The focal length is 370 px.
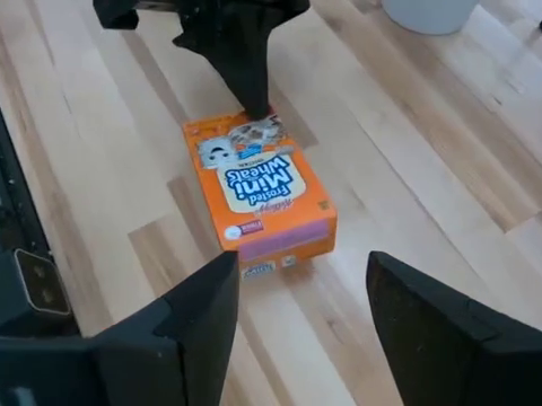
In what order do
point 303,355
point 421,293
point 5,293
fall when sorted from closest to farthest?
1. point 421,293
2. point 5,293
3. point 303,355

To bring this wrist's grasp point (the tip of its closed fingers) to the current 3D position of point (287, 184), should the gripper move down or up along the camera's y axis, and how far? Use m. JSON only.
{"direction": "up", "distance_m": 0.031}

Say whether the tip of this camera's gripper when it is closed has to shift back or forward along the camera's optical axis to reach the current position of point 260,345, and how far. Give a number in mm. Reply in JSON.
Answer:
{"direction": "forward", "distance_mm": 146}

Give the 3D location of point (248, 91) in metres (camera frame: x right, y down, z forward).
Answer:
(-0.018, -0.089, 0.294)

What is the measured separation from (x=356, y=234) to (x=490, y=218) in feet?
0.391

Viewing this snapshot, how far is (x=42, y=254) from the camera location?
0.267m

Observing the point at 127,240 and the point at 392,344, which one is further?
the point at 127,240

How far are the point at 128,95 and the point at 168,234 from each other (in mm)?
148

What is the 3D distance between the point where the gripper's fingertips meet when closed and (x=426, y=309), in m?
0.042

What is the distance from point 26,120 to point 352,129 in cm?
29.6

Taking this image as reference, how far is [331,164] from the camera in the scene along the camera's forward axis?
324 mm

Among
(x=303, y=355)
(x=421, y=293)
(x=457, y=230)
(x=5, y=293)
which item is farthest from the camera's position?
(x=457, y=230)

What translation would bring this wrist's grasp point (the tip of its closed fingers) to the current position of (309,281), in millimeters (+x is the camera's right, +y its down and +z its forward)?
(20, 41, 168)

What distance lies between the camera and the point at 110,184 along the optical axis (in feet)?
0.988

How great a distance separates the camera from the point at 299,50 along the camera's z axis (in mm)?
383

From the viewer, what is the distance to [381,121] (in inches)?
13.68

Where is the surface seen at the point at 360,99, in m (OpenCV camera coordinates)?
(0.088, -0.101, 0.357)

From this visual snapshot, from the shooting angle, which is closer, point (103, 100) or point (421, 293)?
point (421, 293)

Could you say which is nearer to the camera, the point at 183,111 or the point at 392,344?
the point at 392,344

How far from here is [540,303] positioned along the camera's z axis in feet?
0.918

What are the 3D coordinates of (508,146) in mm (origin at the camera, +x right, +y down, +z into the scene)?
(224, -54, 343)

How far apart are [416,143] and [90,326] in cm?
30.8

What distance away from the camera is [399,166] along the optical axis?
0.326 m

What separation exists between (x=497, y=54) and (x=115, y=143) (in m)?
0.405

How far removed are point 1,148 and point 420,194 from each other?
0.364 m

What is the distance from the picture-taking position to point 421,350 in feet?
0.245

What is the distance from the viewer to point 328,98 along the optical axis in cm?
35.6
